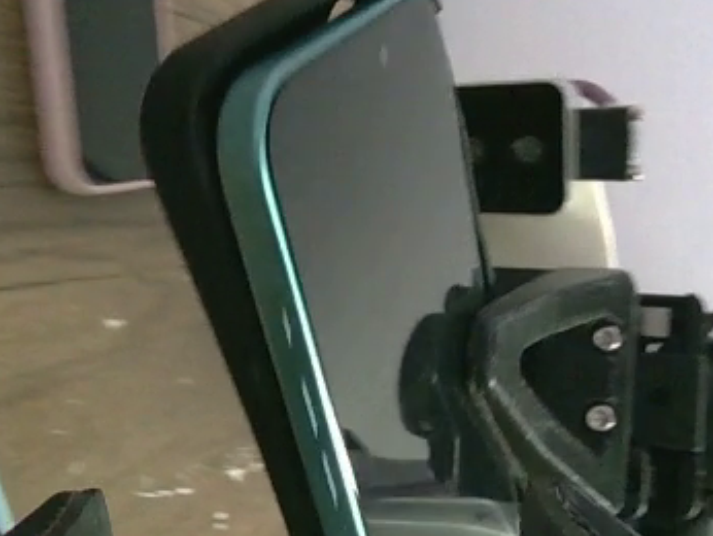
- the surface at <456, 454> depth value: 0.17 m
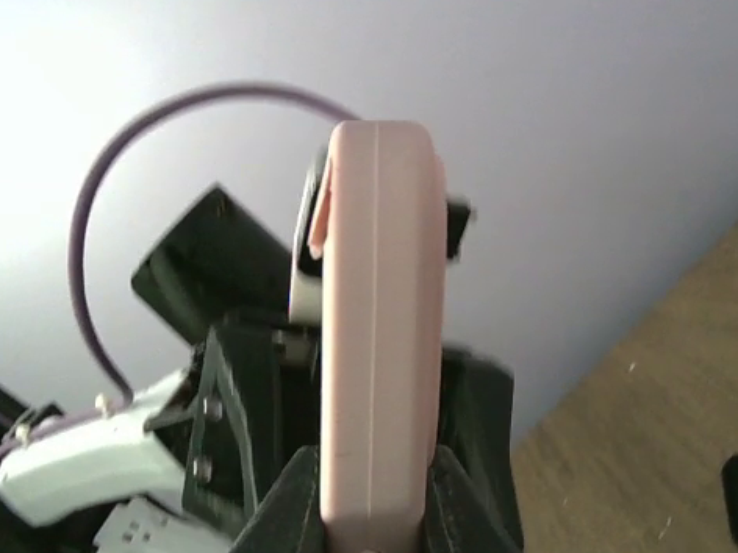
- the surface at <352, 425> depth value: 0.06 m
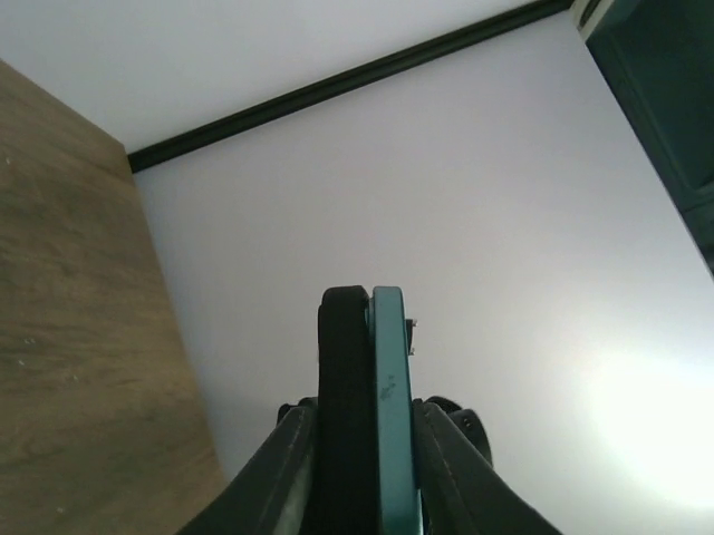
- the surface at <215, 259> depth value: 0.85 m
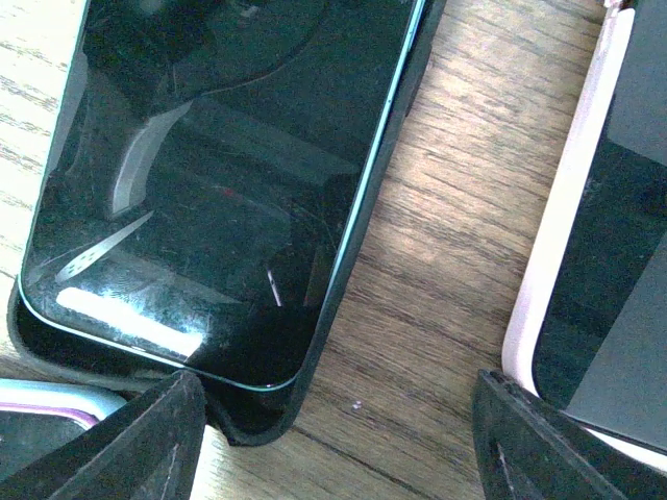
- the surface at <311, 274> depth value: 0.10 m
